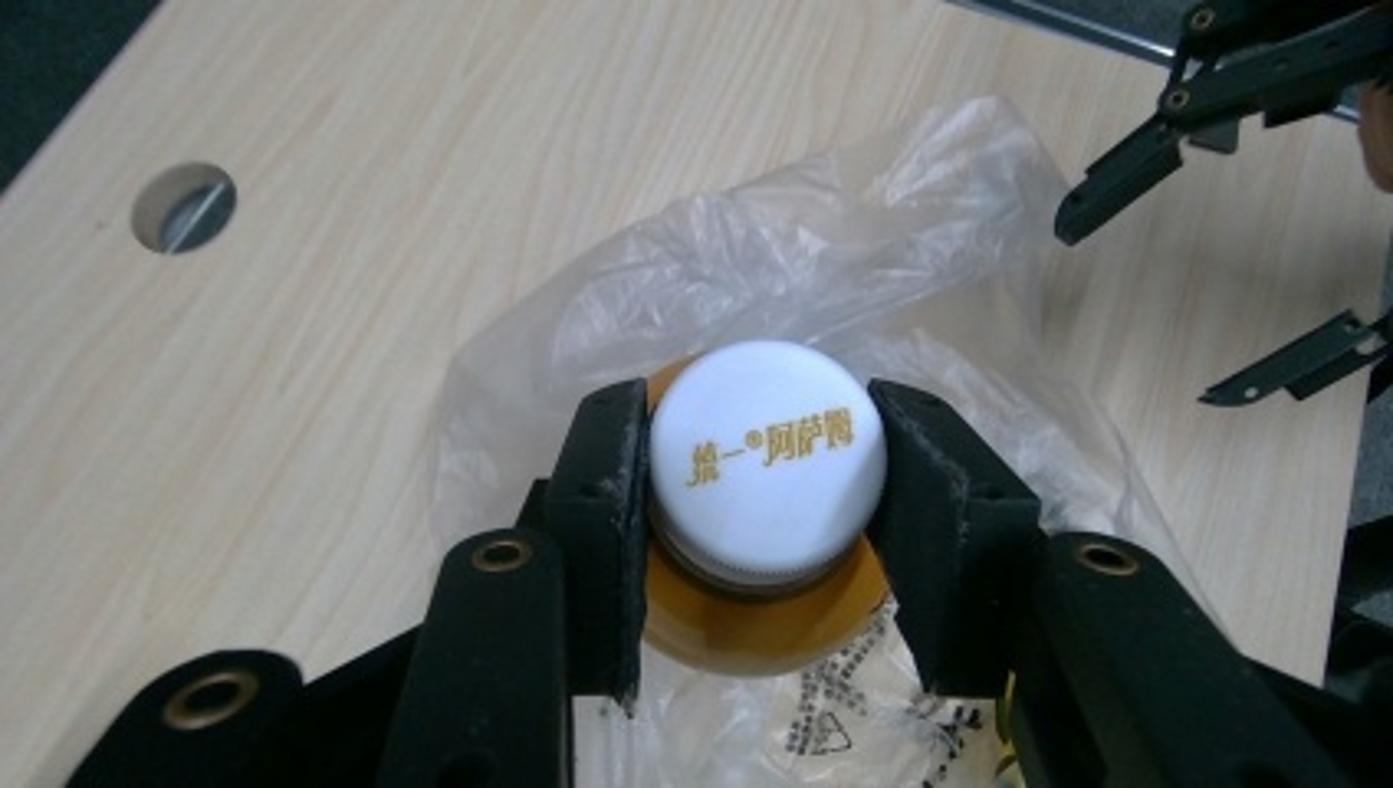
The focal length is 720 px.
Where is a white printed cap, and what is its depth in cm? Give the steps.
Pixel: (767, 441)
Opposite edges: (768, 343), (768, 589)
Apparent size = 589 - 343 = 246 px
Physical size ~ 3.2 cm
Distance from the camera = focal length * physical size / apparent size = 720 * 3.2 / 246 = 9.4 cm
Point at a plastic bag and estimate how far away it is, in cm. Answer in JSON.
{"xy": [862, 254], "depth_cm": 26.8}
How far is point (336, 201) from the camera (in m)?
0.331
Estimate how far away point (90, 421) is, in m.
0.301
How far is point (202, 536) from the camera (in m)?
0.285
